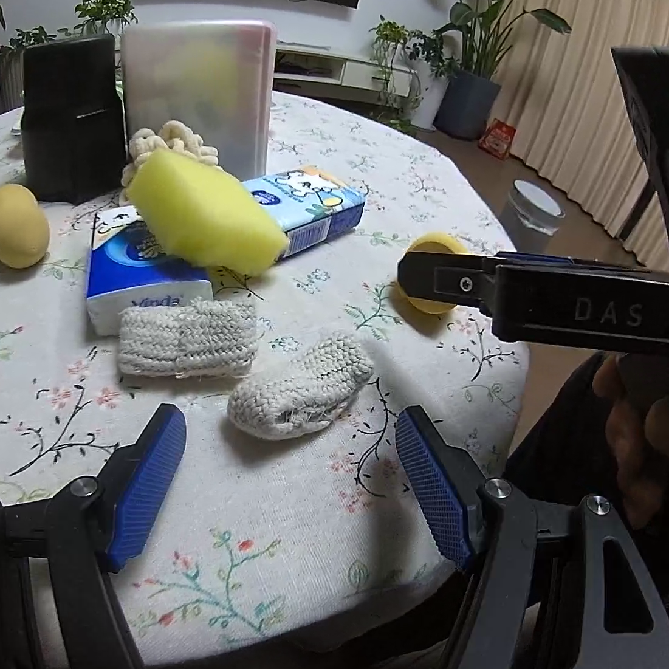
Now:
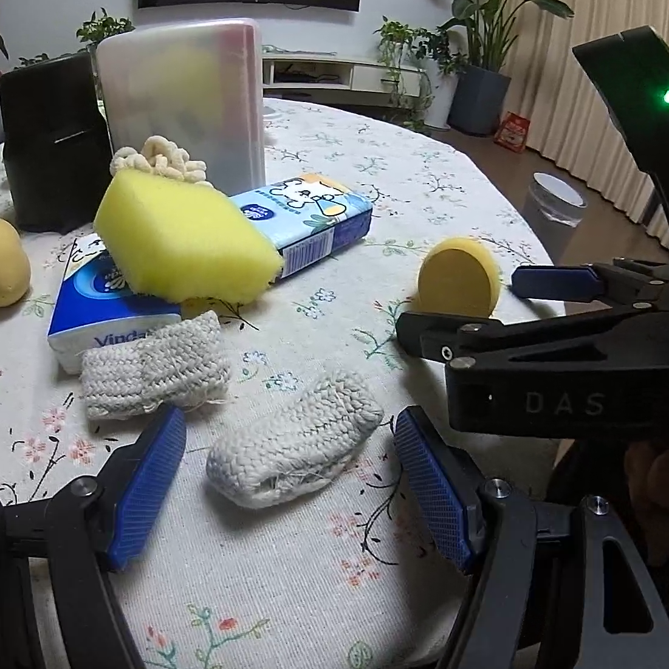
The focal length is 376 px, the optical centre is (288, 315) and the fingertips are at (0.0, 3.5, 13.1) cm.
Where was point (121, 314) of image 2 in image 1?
[156, 280]
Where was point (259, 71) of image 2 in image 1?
[271, 69]
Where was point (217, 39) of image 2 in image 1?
[238, 37]
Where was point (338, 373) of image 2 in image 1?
[338, 335]
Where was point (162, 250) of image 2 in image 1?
[193, 224]
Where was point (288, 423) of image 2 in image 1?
[298, 370]
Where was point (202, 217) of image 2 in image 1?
[225, 198]
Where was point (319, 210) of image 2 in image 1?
[319, 200]
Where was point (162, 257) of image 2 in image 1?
[193, 230]
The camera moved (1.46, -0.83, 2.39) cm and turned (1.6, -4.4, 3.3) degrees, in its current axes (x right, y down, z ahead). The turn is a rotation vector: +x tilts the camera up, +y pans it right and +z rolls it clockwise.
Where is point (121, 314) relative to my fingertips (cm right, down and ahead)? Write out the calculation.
In image 1: (156, 280)
Lens distortion: small
Corrected for the turn = (156, 280) rotated by (-1.6, 4.4, -3.3) degrees = (186, 298)
Shift in x = 186 - 121 = 65 px
Pixels from centre = 186 - 288 = -102 px
Depth = (focal length * move right - pixels from centre * move ahead) / shift = (376 * 1.46 - (-102) * 2.39) / 65 = (548.96 - (-243.78)) / 65 = 792.74 / 65 = 12.2 cm
Right of the camera: about -5.8 cm
Down from the camera: about 0.0 cm
Offset = (right, down, depth) - fingertips = (-5.8, 0.0, 12.2) - (0.0, 3.5, 13.1) = (-5.8, -3.5, -0.9) cm
Would the fingertips close on that exact spot? no
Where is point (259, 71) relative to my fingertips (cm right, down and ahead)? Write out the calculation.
In image 1: (271, 69)
Lens distortion: large, but it has little effect on this depth
Corrected for the turn = (271, 69) rotated by (-1.6, 4.4, -3.3) degrees = (286, 85)
Shift in x = 286 - 259 = 27 px
Pixels from centre = 286 - 288 = -2 px
Depth = (focal length * move right - pixels from centre * move ahead) / shift = (376 * 1.46 - (-2) * 2.39) / 27 = (548.96 - (-4.78)) / 27 = 553.74 / 27 = 20.5 cm
Right of the camera: about -1.9 cm
Down from the camera: about -15.7 cm
Offset = (right, down, depth) - fingertips = (-1.9, -15.7, 20.5) - (0.0, 3.5, 13.1) = (-1.9, -19.2, 7.4) cm
Would the fingertips close on that exact spot? no
